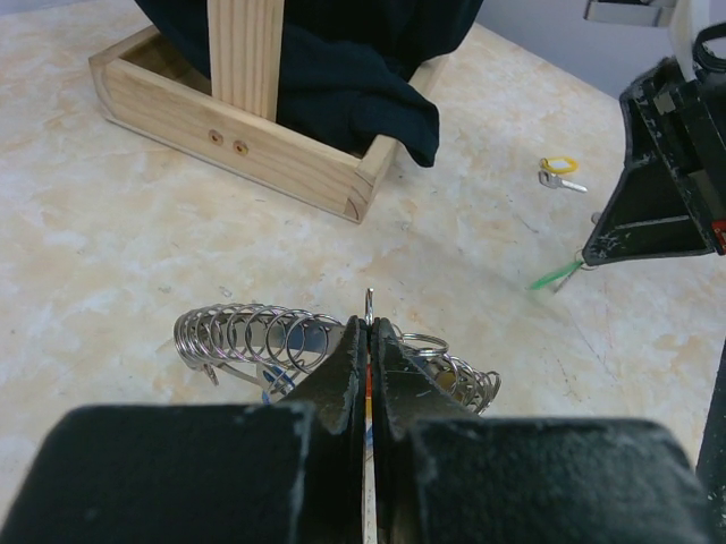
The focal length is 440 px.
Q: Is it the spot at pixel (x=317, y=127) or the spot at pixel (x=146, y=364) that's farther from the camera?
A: The spot at pixel (x=317, y=127) is more distant.
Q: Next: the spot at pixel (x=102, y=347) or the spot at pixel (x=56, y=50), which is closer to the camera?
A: The spot at pixel (x=102, y=347), I think.
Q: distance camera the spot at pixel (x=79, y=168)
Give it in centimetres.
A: Depth: 33.2 centimeters.
